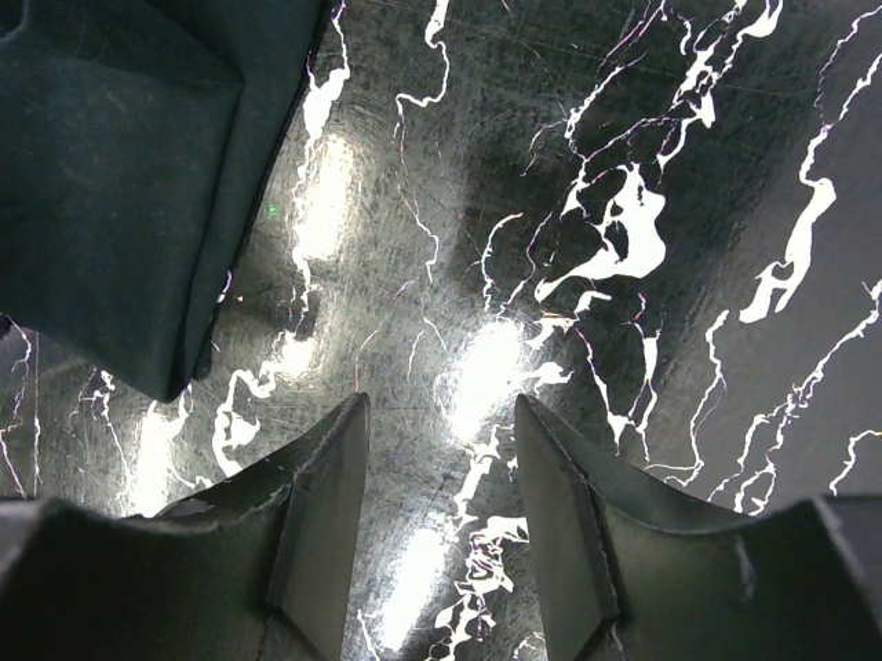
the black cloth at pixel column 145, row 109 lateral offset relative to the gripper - left 4.8 inches
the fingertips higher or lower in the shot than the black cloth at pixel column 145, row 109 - lower
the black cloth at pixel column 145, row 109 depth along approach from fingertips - 5.2 inches
